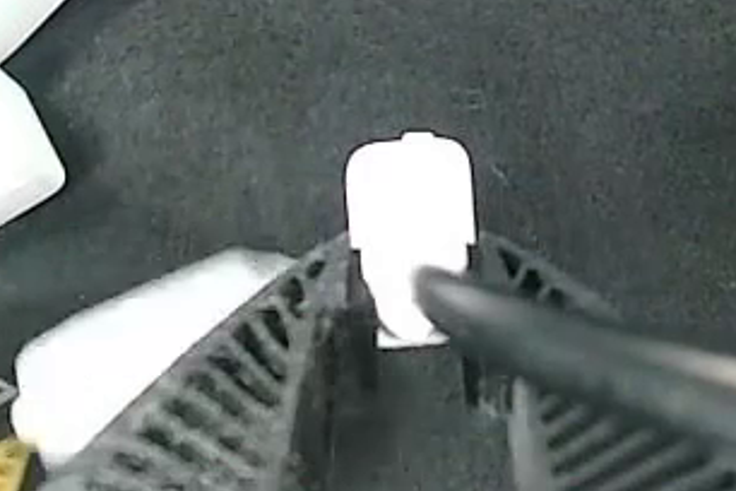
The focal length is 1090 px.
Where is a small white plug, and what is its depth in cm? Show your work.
Location: (410, 196)
Edges: (349, 247), (476, 233)
Size in pixels = sqrt((476 - 349)^2 + (247 - 233)^2) = 128 px
True size ≈ 1.6 cm
Depth = focal length * true size / size in pixels = 1090 * 1.6 / 128 = 13.6 cm
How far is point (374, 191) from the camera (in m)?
0.136
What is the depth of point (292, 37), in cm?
23.1
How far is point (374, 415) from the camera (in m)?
0.205
